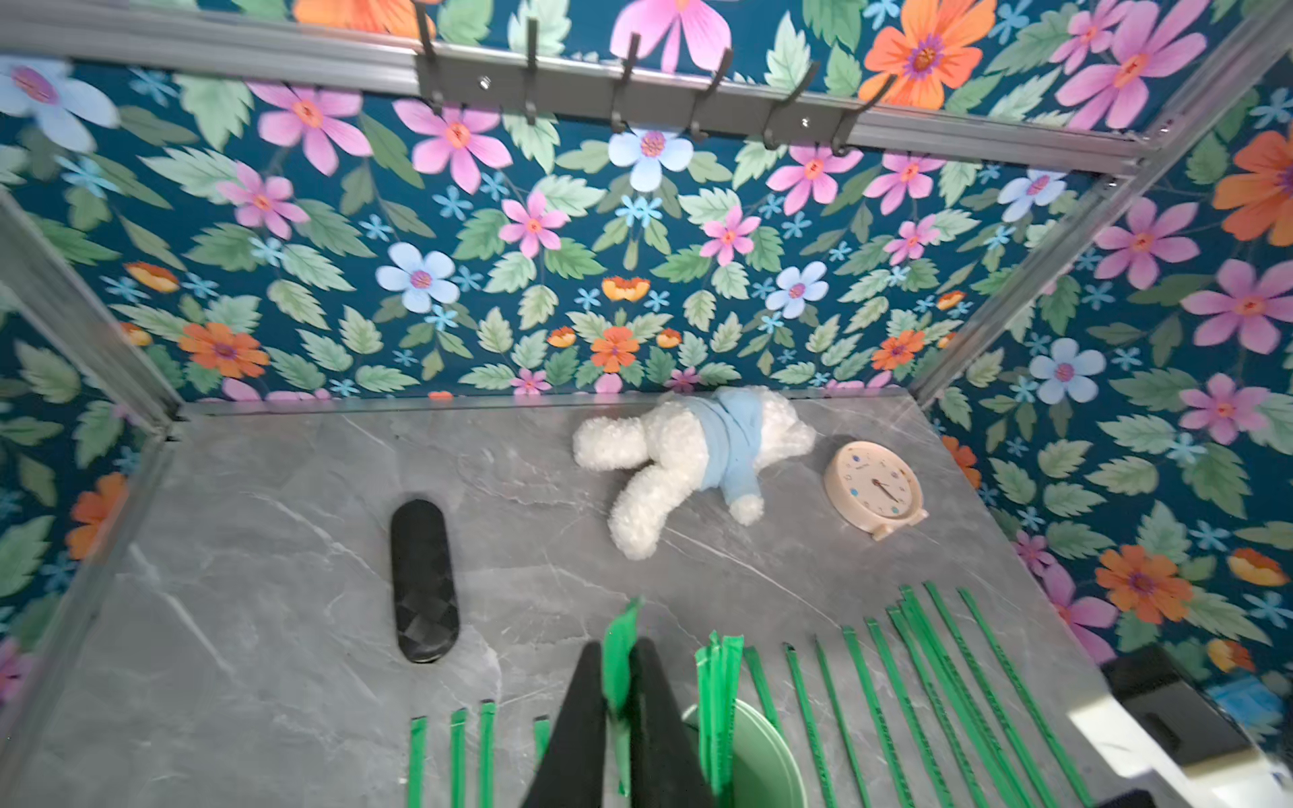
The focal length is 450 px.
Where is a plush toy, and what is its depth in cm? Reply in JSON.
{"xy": [707, 442], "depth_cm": 54.9}
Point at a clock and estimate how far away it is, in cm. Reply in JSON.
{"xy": [873, 489], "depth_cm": 63.6}
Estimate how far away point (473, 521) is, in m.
0.551
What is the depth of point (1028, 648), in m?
0.566
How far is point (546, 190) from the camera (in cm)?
47.4
